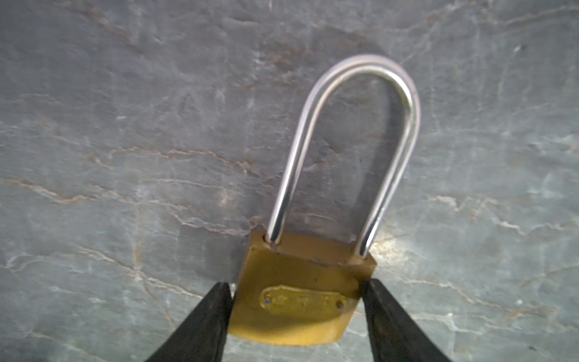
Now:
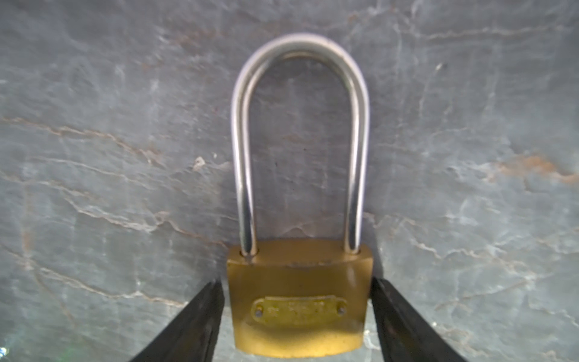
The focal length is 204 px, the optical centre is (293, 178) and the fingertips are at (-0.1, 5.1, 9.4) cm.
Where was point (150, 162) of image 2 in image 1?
[246, 172]
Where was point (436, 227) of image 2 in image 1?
[518, 203]
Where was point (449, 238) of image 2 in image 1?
[533, 213]
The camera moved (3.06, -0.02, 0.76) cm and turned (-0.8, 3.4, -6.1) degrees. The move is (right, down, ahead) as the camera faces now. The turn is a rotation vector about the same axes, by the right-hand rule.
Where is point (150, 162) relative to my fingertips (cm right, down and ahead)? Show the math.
Match in image 1: (246, 172)
Lens distortion: small
With the camera's turn undone = (246, 172) rotated by (0.8, -3.4, 6.1) degrees = (234, 163)
Parallax in x = 234 - 150 = 84 px
Pixels from centre = 234 - 293 = -59 px
Depth = (focal length · move right - pixels from centre · move ahead) / parallax = (204 · 3.06 - (-59) · 0.76) / 84 = (624.24 - (-44.84)) / 84 = 669.08 / 84 = 8.0 cm
Right of the camera = (x - centre x) · depth / focal length = (150 - 293) · 8.0 / 204 = -5.6 cm
Down from the camera = (y - centre y) · depth / focal length = (162 - 178) · 8.0 / 204 = -0.6 cm
Offset = (right, down, depth) - fingertips = (-5.6, -0.6, 8.0) - (-0.1, 5.1, 9.4) = (-5.5, -5.7, -1.4) cm
Between the fingers? no
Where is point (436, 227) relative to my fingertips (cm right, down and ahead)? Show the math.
Match in image 1: (518, 203)
Lens distortion: small
With the camera's turn undone = (518, 203) rotated by (0.8, -3.4, 6.1) degrees = (489, 220)
Parallax in x = 489 - 436 = 53 px
Pixels from centre = 489 - 293 = 196 px
Depth = (focal length · move right - pixels from centre · move ahead) / parallax = (204 · 3.06 - 196 · 0.76) / 53 = (624.24 - 148.96) / 53 = 475.28 / 53 = 9.0 cm
Right of the camera ≈ 6.3 cm
Down from the camera ≈ 2.0 cm
Offset = (right, down, depth) - fingertips = (6.3, 2.0, 9.0) - (-0.1, 5.1, 9.4) = (6.4, -3.1, -0.4) cm
Between the fingers? no
